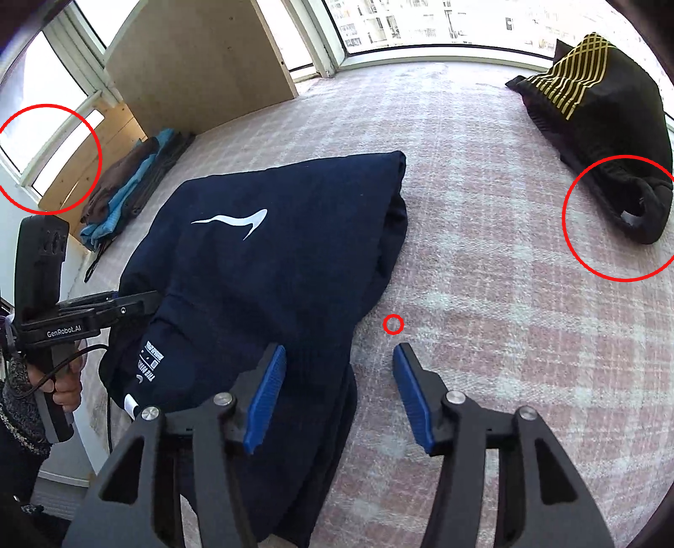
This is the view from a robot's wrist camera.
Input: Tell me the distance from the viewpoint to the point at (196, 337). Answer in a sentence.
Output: I'd estimate 15.3 cm.
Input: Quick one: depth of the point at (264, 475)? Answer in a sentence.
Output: It's 10.3 cm away.
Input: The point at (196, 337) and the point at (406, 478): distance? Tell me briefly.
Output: About 15.1 cm apart.
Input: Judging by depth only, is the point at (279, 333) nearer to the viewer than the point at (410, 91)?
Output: Yes.
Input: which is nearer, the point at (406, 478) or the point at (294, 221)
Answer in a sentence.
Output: That would be the point at (406, 478).
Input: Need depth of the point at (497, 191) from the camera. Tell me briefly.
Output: Maybe 15.2 cm.
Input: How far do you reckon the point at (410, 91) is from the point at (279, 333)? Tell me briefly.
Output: About 34.0 cm.
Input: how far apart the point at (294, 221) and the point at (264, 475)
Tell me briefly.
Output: Roughly 15.5 cm.
